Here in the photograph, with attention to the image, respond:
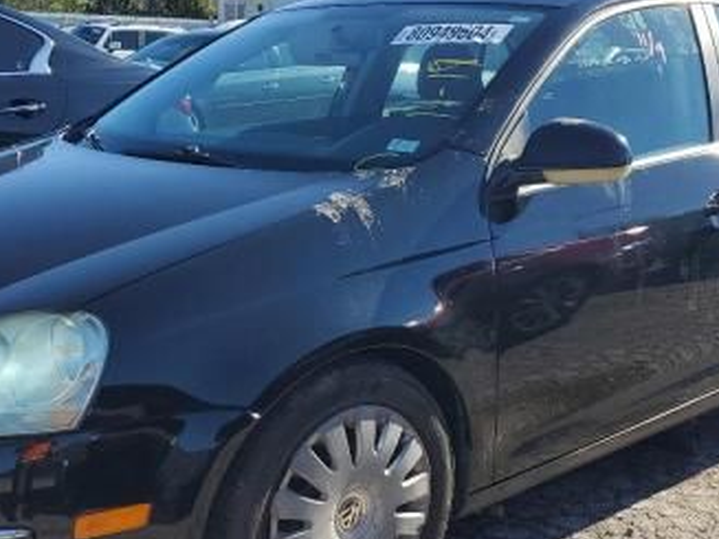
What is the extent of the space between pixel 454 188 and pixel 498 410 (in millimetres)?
585

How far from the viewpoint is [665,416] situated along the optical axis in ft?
12.3

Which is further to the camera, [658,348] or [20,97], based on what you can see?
[20,97]

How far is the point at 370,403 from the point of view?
2.77 meters

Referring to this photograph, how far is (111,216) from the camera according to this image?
2852 mm

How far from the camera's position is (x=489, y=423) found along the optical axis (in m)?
3.08

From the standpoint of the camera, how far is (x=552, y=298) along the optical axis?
10.4 ft

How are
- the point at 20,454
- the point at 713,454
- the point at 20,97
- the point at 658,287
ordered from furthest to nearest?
the point at 20,97 → the point at 713,454 → the point at 658,287 → the point at 20,454

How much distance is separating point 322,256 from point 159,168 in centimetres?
75

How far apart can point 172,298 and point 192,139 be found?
1108 millimetres

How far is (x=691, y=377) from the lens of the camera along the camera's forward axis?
3.79 meters

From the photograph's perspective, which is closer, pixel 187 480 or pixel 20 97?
pixel 187 480

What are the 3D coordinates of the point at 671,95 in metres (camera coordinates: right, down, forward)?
(0.97, -0.54, 3.79)

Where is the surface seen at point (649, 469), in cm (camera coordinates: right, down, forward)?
(102, 70, 419)

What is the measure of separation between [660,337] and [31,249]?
1.88 m

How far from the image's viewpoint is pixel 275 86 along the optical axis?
377 centimetres

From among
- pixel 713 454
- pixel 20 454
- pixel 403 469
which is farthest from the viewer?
pixel 713 454

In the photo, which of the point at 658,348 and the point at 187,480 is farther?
the point at 658,348

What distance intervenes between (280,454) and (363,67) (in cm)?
151

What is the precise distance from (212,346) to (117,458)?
1.00 feet

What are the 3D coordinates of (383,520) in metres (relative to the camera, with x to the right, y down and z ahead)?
(0.06, 0.61, 2.86)

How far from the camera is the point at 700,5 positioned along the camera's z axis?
13.3ft

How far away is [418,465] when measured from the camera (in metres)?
2.91
